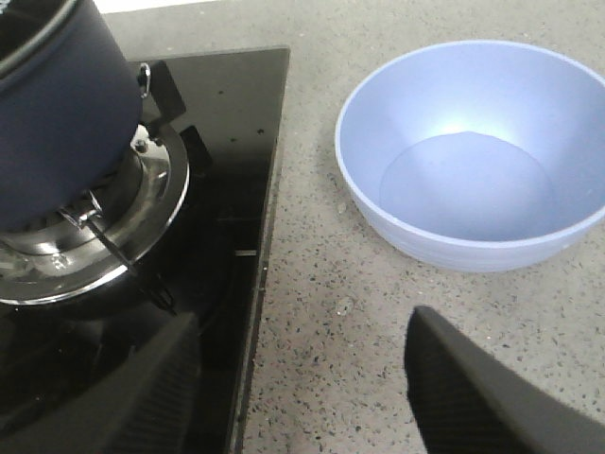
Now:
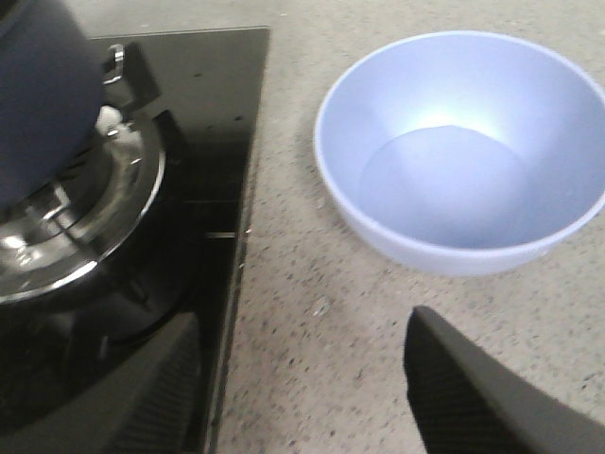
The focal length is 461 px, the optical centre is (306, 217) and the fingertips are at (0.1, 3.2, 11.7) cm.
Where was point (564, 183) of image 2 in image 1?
[583, 182]
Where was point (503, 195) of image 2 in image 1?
[522, 195]
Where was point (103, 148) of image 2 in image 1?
[133, 159]
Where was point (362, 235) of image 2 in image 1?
[384, 232]
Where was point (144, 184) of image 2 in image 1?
[171, 194]
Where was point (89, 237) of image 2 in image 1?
[119, 244]
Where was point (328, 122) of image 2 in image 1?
[346, 128]
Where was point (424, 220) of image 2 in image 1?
[445, 219]
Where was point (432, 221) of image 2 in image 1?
[452, 219]
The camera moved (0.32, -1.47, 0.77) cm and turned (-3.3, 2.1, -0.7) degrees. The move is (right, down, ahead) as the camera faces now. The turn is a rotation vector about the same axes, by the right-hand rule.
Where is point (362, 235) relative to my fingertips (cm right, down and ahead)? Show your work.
Match in image 1: (384, 232)
Lens distortion: small
Without the rotation = (384, 232) rotated by (3.3, -2.1, 0.7) degrees = (367, 206)
Shift in y = 206 - 235 = -29 px
Pixels from centre = 206 - 217 = -11 px
Depth = (focal length · move down - pixels from centre · move ahead) / shift = (461 · (-1.47) - (-11) · 0.77) / (-29) = (-677.67 - (-8.47)) / (-29) = -669.2 / (-29) = 23.1 cm
Right of the camera = (x - centre x) · depth / focal length = (362 - 306) · 23.1 / 461 = 2.8 cm
Down from the camera = (y - centre y) · depth / focal length = (235 - 217) · 23.1 / 461 = 0.9 cm
Offset = (right, down, depth) - fingertips = (2.8, 0.9, 23.1) - (0.1, 3.2, 11.7) = (2.7, -2.3, 11.4) cm
Would the fingertips close on that exact spot? no
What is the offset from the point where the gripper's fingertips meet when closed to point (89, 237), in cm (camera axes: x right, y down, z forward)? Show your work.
Match in image 1: (119, 244)
Lens distortion: small
Without the rotation = (119, 244) rotated by (3.3, -2.1, 0.7) degrees = (99, 215)
Shift in y = 215 - 237 = -22 px
Pixels from centre = 215 - 217 = -2 px
Depth = (focal length · move down - pixels from centre · move ahead) / shift = (461 · (-1.47) - (-2) · 0.77) / (-22) = (-677.67 - (-1.54)) / (-22) = -676.13 / (-22) = 30.7 cm
Right of the camera ≈ -14.3 cm
Down from the camera ≈ 1.4 cm
Offset = (right, down, depth) - fingertips = (-14.3, 1.4, 30.7) - (0.1, 3.2, 11.7) = (-14.4, -1.8, 19.0) cm
Would the fingertips close on that exact spot? no
